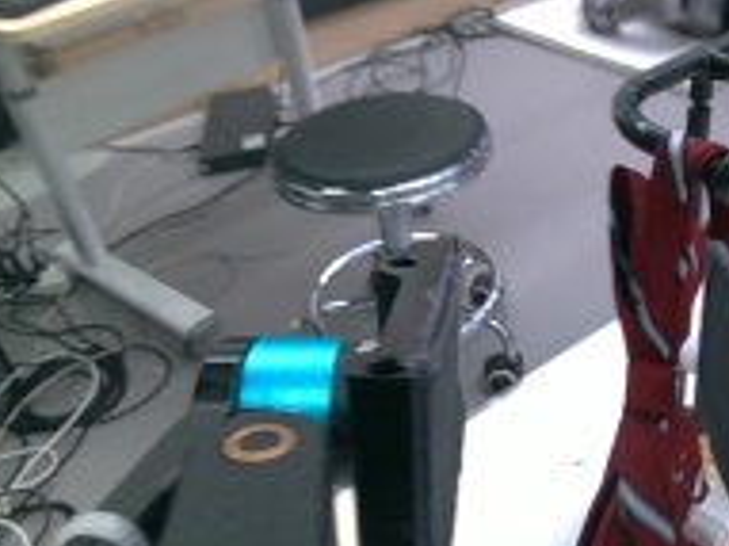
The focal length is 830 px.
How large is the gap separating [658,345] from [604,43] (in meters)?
2.343

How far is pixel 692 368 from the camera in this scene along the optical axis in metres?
0.223

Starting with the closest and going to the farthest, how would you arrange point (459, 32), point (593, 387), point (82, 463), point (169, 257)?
point (593, 387), point (82, 463), point (169, 257), point (459, 32)

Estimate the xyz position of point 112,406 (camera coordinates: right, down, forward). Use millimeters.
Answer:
(-415, 226, 1490)

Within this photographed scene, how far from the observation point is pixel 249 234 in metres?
1.879

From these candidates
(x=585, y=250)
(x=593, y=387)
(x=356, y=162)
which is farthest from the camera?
(x=585, y=250)

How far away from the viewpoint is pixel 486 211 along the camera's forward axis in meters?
1.785

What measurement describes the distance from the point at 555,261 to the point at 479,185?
1.175ft

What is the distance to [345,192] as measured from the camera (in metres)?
1.104

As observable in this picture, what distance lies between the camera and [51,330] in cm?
170.7

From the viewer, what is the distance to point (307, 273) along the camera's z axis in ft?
5.619

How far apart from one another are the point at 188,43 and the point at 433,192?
0.904m

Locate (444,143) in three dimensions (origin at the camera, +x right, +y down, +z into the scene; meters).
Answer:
(0.115, -0.180, 1.147)

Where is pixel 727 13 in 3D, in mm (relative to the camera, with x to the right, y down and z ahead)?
(1025, -739, 2207)

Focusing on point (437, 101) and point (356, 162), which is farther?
point (437, 101)

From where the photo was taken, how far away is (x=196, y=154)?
2278 millimetres

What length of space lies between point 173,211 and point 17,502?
0.855 m

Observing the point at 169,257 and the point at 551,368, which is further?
the point at 169,257

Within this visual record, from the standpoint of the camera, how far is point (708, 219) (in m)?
0.203

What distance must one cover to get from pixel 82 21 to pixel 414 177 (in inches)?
19.07

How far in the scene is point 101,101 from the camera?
5.610ft

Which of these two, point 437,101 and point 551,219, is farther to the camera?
point 551,219

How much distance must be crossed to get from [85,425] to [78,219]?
1.442 ft
